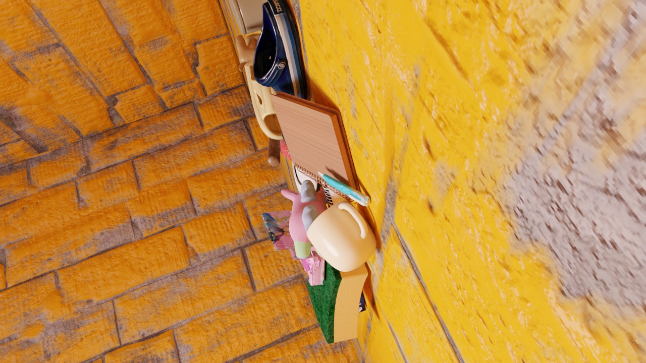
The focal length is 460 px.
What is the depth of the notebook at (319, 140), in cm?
82.2
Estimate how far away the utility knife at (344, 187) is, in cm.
75.9
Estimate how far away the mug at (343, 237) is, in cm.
79.0
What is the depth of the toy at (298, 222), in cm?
96.9
